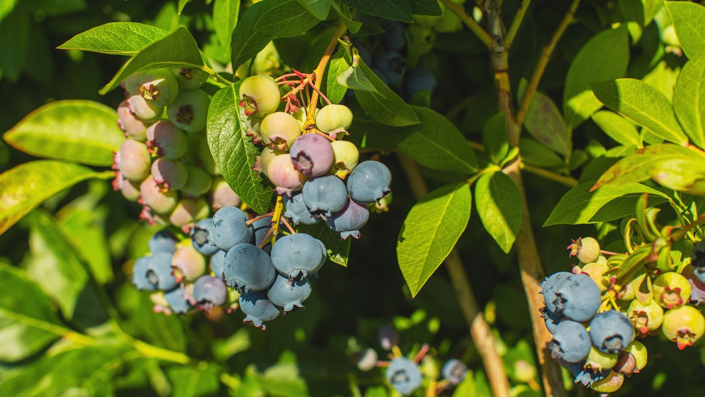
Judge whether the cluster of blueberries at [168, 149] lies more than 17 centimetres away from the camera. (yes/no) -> yes
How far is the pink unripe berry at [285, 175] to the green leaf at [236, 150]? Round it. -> about 2 centimetres
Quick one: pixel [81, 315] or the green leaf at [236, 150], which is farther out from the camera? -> pixel [81, 315]
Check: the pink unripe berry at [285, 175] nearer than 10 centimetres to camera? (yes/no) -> no
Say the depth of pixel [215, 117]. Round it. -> about 23 centimetres
